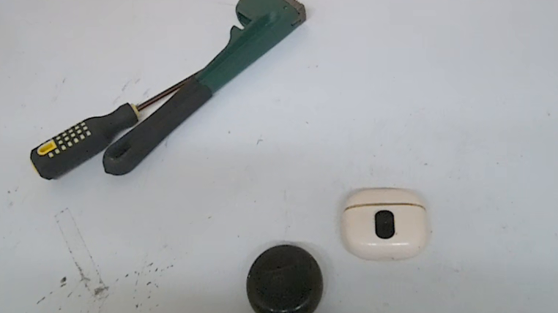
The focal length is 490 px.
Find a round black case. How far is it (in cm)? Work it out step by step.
Location: (284, 286)
Edges: (246, 284), (323, 284)
Size in pixels = 323 - 246 = 77 px
Real size ~ 4.8 cm
Depth = focal length * real size / size in pixels = 490 * 4.8 / 77 = 30.5 cm
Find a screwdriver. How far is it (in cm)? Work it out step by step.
Location: (79, 143)
Edges: (35, 169), (177, 82)
Size in pixels = sqrt((177 - 35)**2 + (169 - 82)**2) = 167 px
Real size ~ 13.7 cm
Depth = focal length * real size / size in pixels = 490 * 13.7 / 167 = 40.2 cm
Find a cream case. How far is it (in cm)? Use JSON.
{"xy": [383, 224], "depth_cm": 31.2}
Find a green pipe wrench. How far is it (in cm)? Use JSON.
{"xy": [200, 87], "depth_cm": 42.5}
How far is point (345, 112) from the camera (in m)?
0.399
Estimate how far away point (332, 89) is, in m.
0.415
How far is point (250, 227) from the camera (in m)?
0.357
